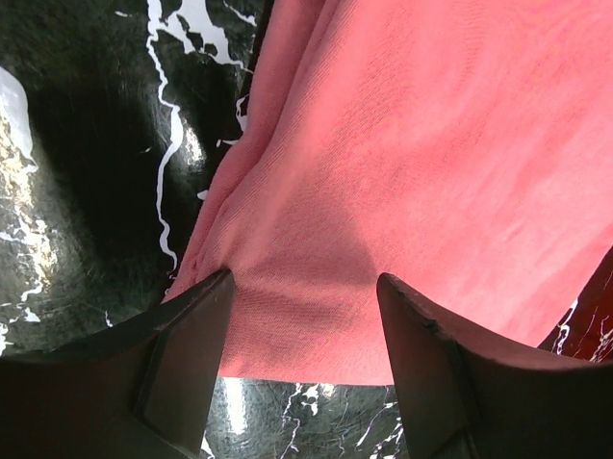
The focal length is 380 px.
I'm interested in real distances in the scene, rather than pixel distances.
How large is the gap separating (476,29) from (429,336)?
11.6 centimetres

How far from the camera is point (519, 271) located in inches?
8.30

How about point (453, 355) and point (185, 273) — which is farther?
point (185, 273)

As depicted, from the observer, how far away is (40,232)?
0.119m

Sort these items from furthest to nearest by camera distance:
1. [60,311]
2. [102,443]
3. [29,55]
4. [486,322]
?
[486,322], [60,311], [29,55], [102,443]

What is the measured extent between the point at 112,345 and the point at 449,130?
139 millimetres

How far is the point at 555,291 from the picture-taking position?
23.7 cm

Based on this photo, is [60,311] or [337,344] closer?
[60,311]

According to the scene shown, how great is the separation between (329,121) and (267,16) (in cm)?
3.9

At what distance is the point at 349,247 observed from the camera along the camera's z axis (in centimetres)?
15.5

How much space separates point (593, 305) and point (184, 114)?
41.6 cm

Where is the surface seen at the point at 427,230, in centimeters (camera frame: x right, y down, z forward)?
(5.4, 0.0, 16.8)

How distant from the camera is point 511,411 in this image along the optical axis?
0.179 feet

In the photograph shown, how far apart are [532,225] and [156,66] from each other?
192mm

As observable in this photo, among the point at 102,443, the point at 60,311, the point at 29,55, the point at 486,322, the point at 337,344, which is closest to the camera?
the point at 102,443

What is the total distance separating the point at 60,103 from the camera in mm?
108

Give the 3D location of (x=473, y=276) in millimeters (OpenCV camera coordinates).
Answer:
(88, 25, 195)

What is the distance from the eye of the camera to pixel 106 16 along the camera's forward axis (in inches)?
4.11

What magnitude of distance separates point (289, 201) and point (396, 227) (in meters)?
0.051

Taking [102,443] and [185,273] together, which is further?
[185,273]

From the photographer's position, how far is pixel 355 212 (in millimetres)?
149

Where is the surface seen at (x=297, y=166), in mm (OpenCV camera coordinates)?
(-3, -22, 132)

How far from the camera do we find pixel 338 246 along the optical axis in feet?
0.502
